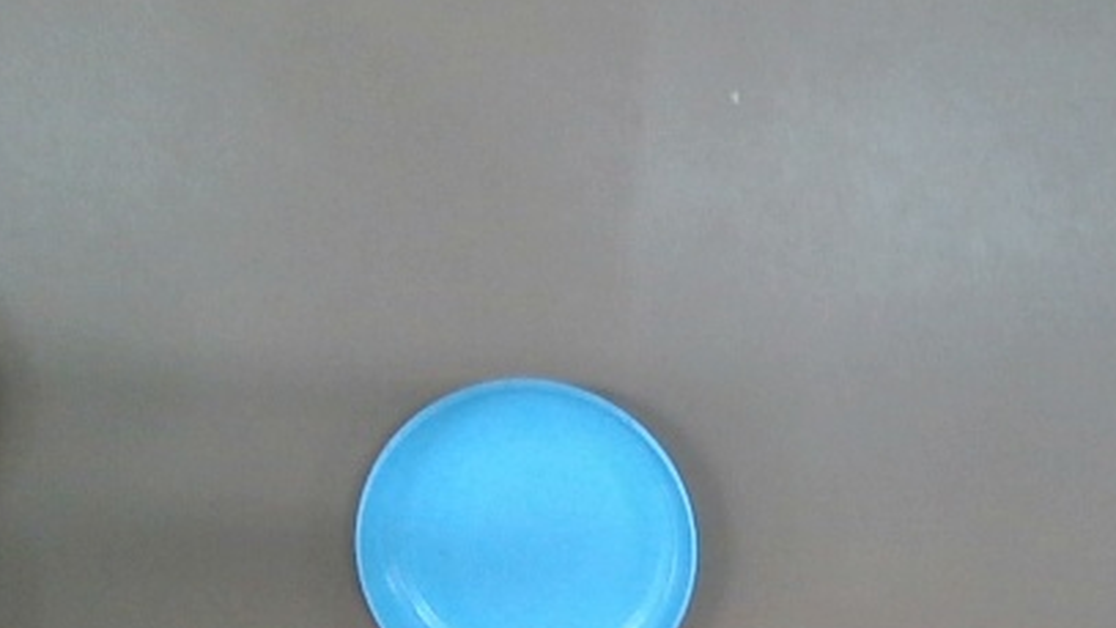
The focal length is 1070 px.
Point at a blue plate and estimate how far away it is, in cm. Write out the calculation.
Location: (527, 519)
Edge pixels: (357, 545), (695, 545)
Size in pixels = 695 - 357 = 338 px
Real size: about 19.6 cm
Depth = focal length * real size / size in pixels = 1070 * 19.6 / 338 = 62.0 cm
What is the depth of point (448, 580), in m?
0.632
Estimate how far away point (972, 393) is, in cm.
62.3
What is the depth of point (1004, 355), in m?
0.619
